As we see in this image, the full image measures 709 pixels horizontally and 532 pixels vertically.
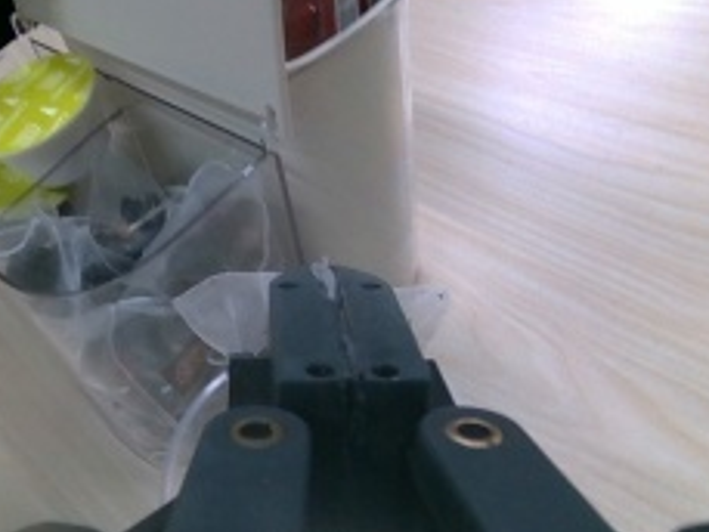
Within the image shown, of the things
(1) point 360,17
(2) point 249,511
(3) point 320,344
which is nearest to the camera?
(2) point 249,511

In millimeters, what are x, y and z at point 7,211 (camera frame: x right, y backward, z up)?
(-123, -225, 19)

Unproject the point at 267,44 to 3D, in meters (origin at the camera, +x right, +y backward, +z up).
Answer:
(-0.021, -0.164, 0.054)

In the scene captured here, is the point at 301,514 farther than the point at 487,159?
No

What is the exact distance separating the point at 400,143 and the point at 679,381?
0.133 m

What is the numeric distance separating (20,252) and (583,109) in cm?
29.4

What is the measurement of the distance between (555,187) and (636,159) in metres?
0.041

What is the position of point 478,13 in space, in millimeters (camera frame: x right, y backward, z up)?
(81, -466, 168)

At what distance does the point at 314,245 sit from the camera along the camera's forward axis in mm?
222

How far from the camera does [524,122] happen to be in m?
0.376

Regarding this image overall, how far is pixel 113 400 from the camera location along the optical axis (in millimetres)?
209

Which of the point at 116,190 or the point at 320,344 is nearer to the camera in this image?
the point at 320,344

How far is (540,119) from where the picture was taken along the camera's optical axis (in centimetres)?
37.5

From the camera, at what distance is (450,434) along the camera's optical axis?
0.073m

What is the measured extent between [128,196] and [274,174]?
9.1 centimetres

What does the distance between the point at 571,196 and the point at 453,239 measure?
5.9cm

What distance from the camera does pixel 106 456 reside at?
261 millimetres

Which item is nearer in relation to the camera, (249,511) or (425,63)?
(249,511)

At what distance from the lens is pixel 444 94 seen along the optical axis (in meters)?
0.406

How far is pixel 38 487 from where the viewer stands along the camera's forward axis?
254mm

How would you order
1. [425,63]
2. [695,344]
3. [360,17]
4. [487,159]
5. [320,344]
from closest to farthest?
[320,344] → [360,17] → [695,344] → [487,159] → [425,63]

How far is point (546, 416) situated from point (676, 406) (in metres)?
0.044

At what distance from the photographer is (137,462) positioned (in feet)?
0.844
